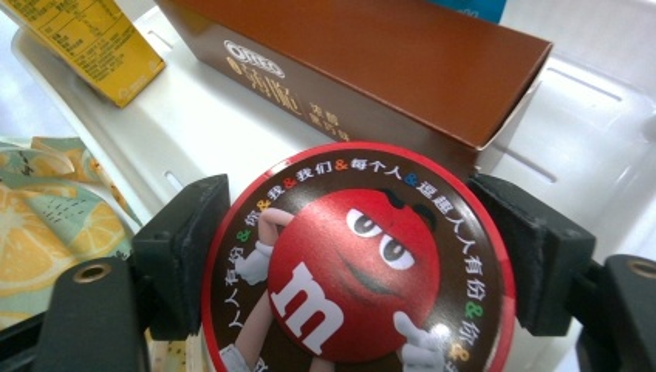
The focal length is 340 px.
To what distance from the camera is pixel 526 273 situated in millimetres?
70

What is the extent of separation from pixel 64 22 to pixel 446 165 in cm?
19.2

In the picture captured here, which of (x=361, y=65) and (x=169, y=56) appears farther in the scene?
(x=169, y=56)

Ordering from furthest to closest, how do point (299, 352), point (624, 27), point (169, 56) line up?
1. point (169, 56)
2. point (624, 27)
3. point (299, 352)

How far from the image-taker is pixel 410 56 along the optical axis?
11.7cm

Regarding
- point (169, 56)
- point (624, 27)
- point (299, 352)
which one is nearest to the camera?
point (299, 352)

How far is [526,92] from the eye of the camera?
0.339 ft

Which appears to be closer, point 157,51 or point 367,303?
point 367,303

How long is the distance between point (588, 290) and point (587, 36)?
0.150m

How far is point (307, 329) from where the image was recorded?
2.52 inches

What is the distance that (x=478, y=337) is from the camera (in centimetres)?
6.0

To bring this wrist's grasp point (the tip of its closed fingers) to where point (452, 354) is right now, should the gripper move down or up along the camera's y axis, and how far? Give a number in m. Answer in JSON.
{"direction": "down", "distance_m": 0.024}

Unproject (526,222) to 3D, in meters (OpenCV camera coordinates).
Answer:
(0.042, 0.008, 0.070)

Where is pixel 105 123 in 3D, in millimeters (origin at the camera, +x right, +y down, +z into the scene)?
(-139, -39, 210)

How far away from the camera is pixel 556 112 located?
15.9 cm

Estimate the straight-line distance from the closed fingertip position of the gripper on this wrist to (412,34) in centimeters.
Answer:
6.5

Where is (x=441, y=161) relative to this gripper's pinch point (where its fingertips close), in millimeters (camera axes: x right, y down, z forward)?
(31, -15, 3)

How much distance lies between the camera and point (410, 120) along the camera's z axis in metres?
0.108

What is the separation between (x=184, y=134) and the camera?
0.195 meters

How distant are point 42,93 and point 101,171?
0.472ft

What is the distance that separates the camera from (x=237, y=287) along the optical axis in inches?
2.79

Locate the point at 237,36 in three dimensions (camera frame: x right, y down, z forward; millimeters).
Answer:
(-39, -64, 145)

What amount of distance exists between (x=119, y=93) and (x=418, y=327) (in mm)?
218

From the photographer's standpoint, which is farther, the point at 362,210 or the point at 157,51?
the point at 157,51

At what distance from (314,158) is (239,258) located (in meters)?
0.028

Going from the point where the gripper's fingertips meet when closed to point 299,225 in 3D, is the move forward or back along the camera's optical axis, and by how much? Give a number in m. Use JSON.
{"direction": "back", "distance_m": 0.039}
